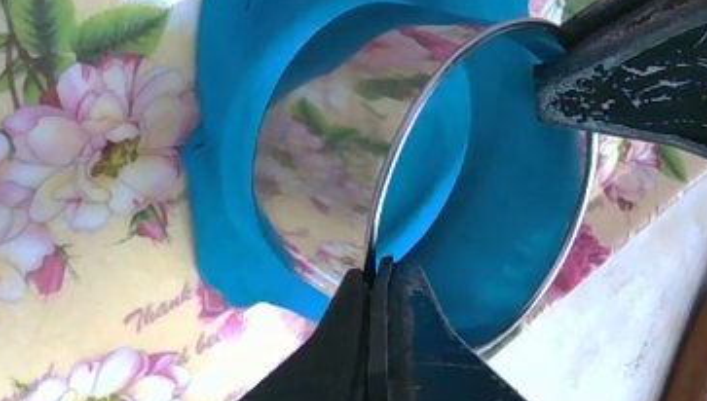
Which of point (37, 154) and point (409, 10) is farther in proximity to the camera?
point (409, 10)

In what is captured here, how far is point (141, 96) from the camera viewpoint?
163 mm

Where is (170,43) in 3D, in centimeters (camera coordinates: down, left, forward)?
(-3.0, 3.5, 16.2)

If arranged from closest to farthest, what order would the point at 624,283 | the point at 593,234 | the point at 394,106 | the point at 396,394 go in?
the point at 396,394, the point at 394,106, the point at 593,234, the point at 624,283

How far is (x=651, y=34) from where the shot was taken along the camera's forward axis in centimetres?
14.7

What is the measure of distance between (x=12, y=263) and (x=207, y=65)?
5.2 centimetres

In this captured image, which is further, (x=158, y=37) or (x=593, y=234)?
(x=593, y=234)

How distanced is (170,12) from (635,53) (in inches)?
3.44

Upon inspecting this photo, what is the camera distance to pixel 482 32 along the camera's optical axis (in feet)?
0.510

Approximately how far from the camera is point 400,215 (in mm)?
190

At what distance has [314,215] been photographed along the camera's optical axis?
0.158 m

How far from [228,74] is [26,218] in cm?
4.7

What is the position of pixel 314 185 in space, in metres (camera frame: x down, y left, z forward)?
(-0.003, 0.007, 0.157)

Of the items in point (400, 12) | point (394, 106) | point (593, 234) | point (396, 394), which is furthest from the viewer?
point (593, 234)

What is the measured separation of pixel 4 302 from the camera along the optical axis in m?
0.161

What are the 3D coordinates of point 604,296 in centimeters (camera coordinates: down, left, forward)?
(3.5, -9.2, 30.6)

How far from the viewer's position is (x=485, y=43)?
0.555 feet

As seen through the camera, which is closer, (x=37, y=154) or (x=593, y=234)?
(x=37, y=154)

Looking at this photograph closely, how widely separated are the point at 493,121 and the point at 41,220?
0.314ft

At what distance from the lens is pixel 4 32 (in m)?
0.144

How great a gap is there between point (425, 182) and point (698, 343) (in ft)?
0.698

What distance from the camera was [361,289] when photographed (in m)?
0.131
